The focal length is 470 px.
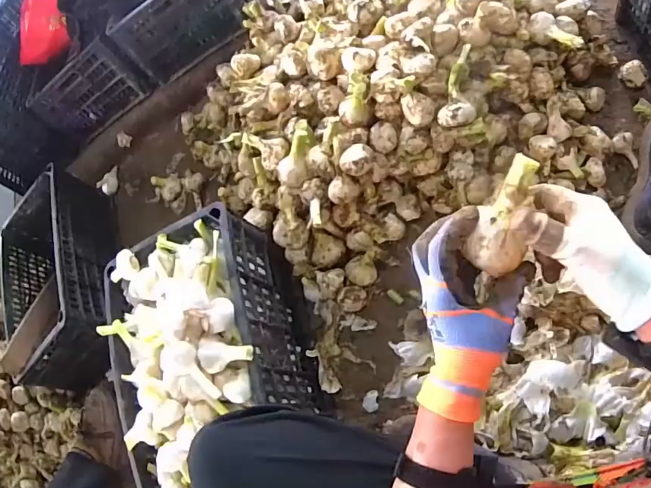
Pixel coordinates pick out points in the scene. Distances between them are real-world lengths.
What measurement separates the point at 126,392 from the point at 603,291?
2.306ft

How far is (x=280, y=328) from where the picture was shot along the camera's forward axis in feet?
2.370

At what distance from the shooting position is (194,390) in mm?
589

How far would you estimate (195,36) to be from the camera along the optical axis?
95.6cm

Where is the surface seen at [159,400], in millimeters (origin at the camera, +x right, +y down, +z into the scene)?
(-232, 202, 575)

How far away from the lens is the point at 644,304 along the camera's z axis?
279mm

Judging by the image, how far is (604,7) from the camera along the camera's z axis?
771mm

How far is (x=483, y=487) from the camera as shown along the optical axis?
375mm

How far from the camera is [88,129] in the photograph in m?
1.084

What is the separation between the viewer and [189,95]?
1.067 m

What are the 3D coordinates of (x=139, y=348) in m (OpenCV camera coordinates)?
(-0.307, 0.164, 0.702)

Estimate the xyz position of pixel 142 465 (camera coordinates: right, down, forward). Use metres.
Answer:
(-0.318, 0.342, 0.655)

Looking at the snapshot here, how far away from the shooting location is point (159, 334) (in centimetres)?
63.7
